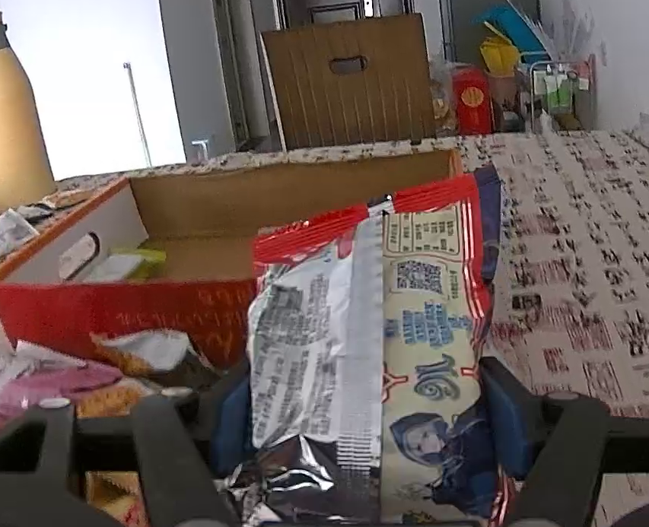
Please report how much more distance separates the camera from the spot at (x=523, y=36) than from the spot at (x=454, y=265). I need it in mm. 2288 millimeters.
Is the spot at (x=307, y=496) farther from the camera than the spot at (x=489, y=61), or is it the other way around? The spot at (x=489, y=61).
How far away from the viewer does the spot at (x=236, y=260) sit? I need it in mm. 495 millimeters.
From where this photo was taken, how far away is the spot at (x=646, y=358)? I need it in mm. 285 millimeters.
